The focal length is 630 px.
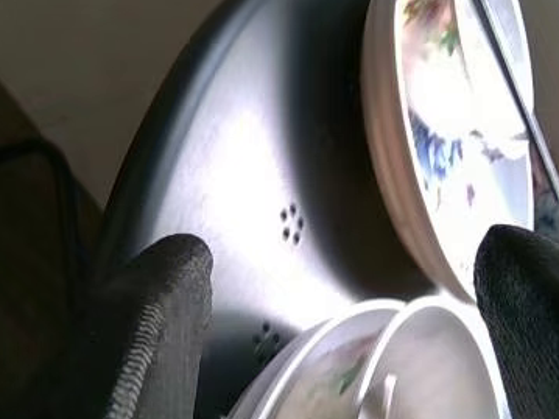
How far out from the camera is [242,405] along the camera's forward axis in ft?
0.60

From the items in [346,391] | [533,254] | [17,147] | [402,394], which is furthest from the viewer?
[17,147]

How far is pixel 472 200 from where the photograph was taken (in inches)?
15.56

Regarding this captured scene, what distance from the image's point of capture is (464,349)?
0.24 metres

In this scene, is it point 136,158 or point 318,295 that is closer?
point 136,158

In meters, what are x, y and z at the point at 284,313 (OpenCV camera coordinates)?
(0.002, 0.039, 0.235)

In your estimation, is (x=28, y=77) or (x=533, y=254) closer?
(x=533, y=254)

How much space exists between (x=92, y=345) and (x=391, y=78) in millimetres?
227

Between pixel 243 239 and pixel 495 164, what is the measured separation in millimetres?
230

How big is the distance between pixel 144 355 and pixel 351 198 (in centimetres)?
23.1

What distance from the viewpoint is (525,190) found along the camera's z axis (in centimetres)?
40.8

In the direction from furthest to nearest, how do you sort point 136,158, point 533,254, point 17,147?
point 17,147 → point 136,158 → point 533,254

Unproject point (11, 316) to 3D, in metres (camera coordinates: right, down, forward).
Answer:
(-0.349, 0.140, 0.829)

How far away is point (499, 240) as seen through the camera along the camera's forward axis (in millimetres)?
98

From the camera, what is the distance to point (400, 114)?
0.877ft

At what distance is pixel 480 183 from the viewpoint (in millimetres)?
395

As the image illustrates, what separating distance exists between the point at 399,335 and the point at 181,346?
162 millimetres

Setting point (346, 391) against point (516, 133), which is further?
point (516, 133)

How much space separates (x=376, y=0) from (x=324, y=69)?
45 mm

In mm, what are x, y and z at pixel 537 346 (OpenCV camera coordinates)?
(32, 17, 77)

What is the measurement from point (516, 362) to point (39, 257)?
2.814 ft

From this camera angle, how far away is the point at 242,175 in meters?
0.23

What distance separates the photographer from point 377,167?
289 mm
